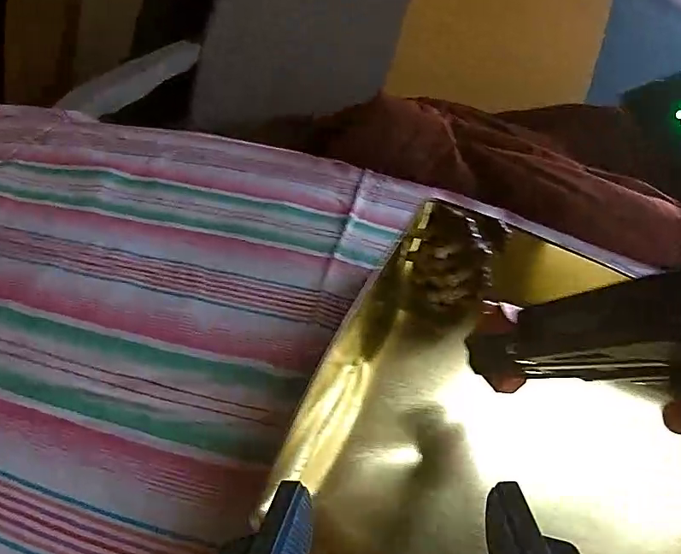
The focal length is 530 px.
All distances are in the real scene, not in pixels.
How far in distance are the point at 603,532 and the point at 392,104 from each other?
414 mm

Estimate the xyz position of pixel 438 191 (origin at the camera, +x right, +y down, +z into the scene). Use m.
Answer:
(0.094, -0.084, 0.502)

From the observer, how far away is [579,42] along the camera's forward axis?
0.877m

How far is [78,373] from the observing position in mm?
248

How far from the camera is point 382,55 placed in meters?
0.932

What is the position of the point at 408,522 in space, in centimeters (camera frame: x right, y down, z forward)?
(2.8, 10.5, 20.6)

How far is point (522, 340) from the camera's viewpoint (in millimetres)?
156

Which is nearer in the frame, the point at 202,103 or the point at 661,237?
the point at 661,237

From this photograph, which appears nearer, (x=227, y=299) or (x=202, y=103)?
(x=227, y=299)

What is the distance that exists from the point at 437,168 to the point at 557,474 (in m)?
0.343

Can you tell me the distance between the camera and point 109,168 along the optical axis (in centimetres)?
43.1

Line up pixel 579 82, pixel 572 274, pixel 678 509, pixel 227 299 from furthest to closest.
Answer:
pixel 579 82, pixel 572 274, pixel 227 299, pixel 678 509

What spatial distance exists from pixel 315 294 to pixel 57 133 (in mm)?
368

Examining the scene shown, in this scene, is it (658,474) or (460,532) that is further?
(658,474)

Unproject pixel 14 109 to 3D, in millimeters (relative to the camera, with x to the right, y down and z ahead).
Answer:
(-414, -224, 552)

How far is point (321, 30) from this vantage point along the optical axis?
3.044ft

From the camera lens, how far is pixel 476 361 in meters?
0.238

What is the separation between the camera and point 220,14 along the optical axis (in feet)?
3.079

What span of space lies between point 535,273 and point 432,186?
185mm

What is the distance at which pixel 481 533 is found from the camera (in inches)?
8.13

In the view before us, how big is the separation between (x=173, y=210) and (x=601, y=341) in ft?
1.097

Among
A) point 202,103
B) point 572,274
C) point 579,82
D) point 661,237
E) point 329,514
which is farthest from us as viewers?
point 202,103

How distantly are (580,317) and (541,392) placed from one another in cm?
16.7
